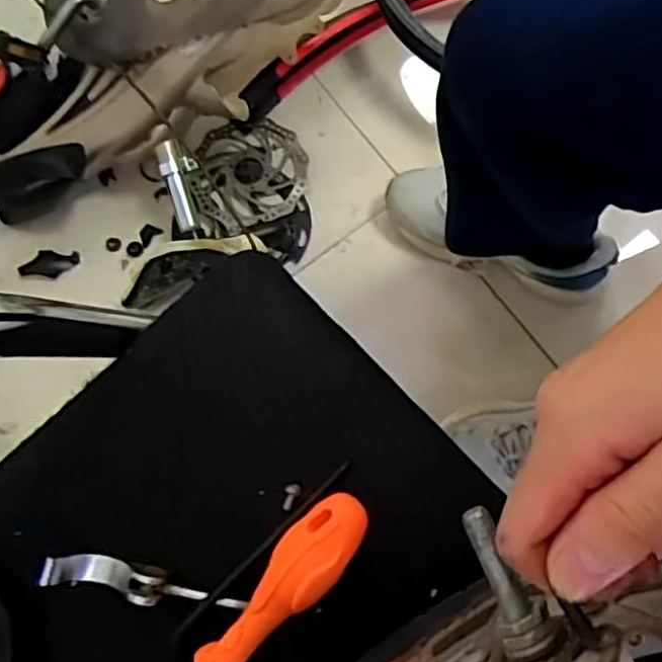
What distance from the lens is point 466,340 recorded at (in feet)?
2.718

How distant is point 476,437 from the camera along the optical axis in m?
0.740

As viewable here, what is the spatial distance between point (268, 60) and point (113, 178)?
0.257m

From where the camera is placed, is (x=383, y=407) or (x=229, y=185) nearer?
(x=383, y=407)

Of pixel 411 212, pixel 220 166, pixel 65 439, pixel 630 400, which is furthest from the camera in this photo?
pixel 220 166

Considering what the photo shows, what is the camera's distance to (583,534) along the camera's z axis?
192 millimetres

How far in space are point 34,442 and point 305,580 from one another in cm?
17.2

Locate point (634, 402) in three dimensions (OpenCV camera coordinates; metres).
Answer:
(0.083, 0.020, 0.184)

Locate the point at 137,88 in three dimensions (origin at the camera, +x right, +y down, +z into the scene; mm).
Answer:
(-215, -272, 770)

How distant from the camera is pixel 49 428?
396 millimetres

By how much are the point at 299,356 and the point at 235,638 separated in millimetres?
140

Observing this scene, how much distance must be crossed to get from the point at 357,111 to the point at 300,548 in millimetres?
697

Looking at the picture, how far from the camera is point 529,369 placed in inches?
31.78

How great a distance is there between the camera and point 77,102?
0.832 meters

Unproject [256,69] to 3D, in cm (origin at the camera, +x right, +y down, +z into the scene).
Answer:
(-9.4, -33.3, 85.7)

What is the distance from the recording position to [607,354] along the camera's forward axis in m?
0.196

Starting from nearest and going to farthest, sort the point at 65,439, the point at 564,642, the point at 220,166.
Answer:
the point at 564,642, the point at 65,439, the point at 220,166

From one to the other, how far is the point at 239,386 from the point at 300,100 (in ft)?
2.015

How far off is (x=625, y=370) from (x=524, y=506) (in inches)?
1.95

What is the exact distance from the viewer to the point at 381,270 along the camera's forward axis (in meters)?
0.844

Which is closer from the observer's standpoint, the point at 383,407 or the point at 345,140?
the point at 383,407

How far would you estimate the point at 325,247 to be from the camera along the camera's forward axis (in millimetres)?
867

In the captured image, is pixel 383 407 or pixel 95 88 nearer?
pixel 383 407
